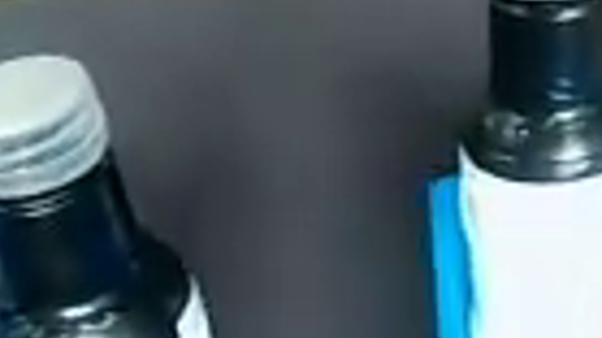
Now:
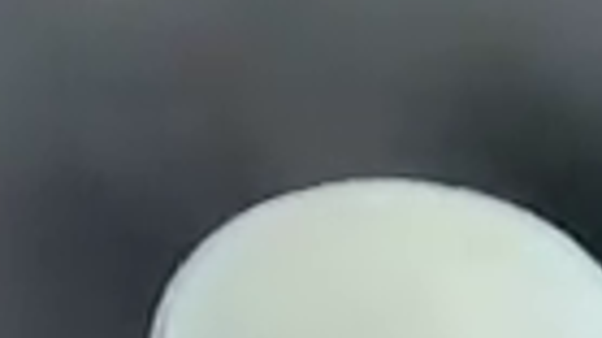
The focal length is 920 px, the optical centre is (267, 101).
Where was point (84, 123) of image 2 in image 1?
[118, 109]
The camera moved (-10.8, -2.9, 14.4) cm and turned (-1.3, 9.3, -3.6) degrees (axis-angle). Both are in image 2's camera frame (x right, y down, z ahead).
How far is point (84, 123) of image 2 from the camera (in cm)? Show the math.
Match in image 1: (118, 109)
Lens distortion: small
With the camera's turn undone = (118, 109) rotated by (1.3, -9.3, 3.6) degrees = (-40, 73)
Shift in x = -40 − 84 = -124 px
Pixels from centre = -40 − 267 = -307 px
Depth = (focal length × move right − pixels from centre × move ahead) / shift = (920 × (-10.8) − (-307) × 14.4) / (-124) = (-9936 − (-4420.8)) / (-124) = -5515.2 / (-124) = 44.5 cm
